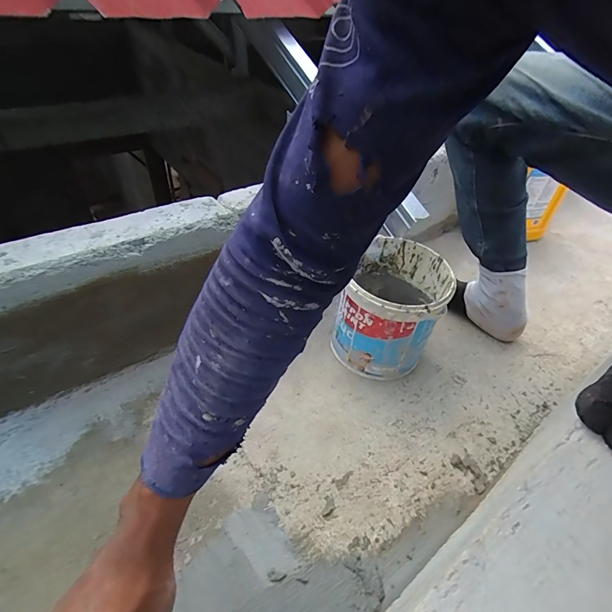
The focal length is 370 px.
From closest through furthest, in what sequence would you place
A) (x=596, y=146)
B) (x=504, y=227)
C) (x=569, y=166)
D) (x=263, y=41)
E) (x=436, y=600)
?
(x=436, y=600), (x=596, y=146), (x=569, y=166), (x=504, y=227), (x=263, y=41)

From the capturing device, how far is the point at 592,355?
74.4cm

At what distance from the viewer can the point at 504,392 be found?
0.67m

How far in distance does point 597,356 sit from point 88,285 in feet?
3.03

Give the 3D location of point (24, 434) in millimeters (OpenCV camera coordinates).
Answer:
(-412, 187, 536)

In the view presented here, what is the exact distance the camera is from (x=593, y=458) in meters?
0.34

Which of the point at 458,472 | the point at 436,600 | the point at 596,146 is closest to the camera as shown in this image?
the point at 436,600

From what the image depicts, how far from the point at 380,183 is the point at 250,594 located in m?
0.47

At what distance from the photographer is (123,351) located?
606 millimetres

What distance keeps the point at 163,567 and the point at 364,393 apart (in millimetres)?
427

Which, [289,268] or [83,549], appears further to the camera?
[83,549]

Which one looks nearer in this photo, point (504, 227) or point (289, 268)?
point (289, 268)

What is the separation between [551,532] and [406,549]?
23.5 centimetres

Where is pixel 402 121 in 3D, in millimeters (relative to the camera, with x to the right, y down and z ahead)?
(53, -100, 200)

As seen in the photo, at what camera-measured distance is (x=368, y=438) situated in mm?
585

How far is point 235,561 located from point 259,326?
35.2 cm

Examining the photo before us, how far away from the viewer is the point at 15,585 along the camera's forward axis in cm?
41.0

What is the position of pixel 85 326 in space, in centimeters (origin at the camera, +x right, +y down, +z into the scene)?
(-32.4, 3.0, 53.9)

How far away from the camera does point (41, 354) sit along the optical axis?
51.9cm

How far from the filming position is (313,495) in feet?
1.68

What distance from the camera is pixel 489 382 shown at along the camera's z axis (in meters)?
0.68

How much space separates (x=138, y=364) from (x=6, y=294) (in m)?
0.24

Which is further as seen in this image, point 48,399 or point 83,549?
point 48,399
